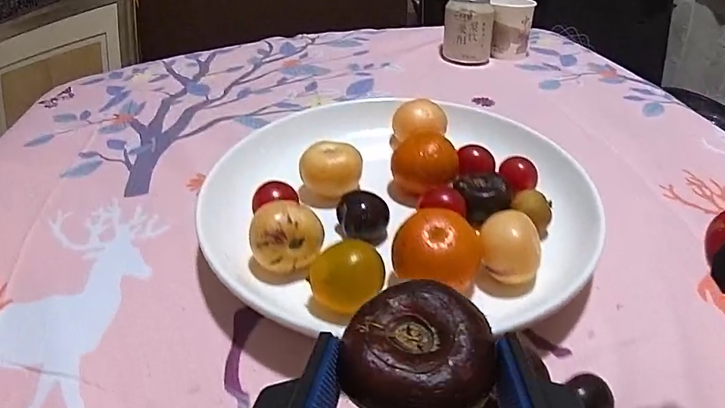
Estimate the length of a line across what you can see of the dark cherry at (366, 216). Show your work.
Actual size ≈ 3.2 cm
Edge pixels: (336, 211), (388, 221)
Size in pixels = √((388 − 336)² + (221 − 211)²) = 53 px
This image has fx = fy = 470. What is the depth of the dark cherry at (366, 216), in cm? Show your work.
Depth = focal length × actual size / size in pixels = 470 × 3.2 / 53 = 28.4 cm
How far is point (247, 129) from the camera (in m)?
0.416
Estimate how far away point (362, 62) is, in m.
0.572
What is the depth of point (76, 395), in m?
0.183
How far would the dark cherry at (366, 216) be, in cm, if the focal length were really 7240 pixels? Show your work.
Depth = focal length × actual size / size in pixels = 7240 × 3.2 / 53 = 437.1 cm
